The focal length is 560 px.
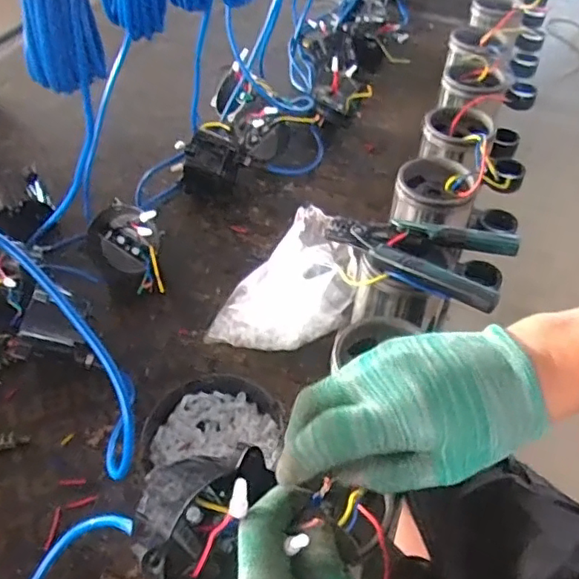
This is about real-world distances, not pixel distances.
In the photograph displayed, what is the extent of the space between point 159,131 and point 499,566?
0.87 metres

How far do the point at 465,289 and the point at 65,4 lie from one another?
1.344 feet

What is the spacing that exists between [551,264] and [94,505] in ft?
6.41

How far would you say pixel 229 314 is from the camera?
70.0cm

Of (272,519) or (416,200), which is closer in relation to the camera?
(272,519)

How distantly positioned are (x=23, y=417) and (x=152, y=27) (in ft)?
1.46

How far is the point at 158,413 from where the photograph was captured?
0.60m

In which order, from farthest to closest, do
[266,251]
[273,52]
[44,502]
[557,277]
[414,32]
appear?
[557,277] > [414,32] > [273,52] > [266,251] > [44,502]

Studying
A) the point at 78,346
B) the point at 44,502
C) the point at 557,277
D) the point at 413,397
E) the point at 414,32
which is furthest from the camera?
the point at 557,277

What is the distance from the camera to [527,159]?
2.35 metres

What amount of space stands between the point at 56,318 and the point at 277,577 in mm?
446

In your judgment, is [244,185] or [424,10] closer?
[244,185]

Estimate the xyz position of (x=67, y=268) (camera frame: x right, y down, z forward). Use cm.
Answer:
(-28.4, -2.7, 71.6)

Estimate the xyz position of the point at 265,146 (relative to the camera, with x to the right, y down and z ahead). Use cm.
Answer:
(-4.0, -23.7, 92.9)

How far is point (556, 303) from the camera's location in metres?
2.04

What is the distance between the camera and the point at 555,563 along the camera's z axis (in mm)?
489

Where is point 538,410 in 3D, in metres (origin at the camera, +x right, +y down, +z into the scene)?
(0.137, 0.066, 0.308)

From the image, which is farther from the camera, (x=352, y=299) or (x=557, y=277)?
(x=557, y=277)

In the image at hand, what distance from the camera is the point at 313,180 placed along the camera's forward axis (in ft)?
3.04

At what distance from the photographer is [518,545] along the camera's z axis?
0.51 metres

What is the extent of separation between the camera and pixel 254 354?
685 mm

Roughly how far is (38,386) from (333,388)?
0.47 meters

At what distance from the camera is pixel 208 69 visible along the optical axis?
1.14 meters
